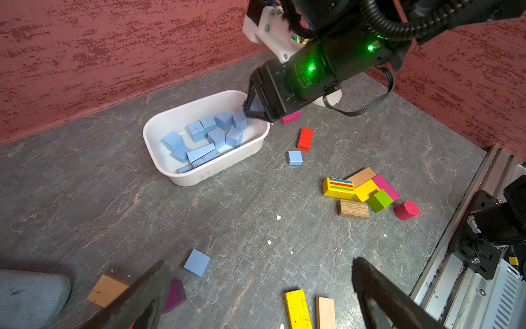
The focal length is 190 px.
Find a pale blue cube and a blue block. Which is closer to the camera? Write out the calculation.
Pale blue cube: pixel (223, 118), depth ~ 45.2 cm
Blue block: pixel (196, 264), depth ~ 29.9 cm
Comparison: 29.9 < 45.2
Answer: blue block
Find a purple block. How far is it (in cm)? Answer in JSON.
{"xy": [176, 298], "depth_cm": 26.1}
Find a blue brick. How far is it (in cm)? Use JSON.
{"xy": [172, 139], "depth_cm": 40.4}
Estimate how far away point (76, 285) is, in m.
0.28
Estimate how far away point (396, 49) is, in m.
0.16
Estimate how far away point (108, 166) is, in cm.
39.0
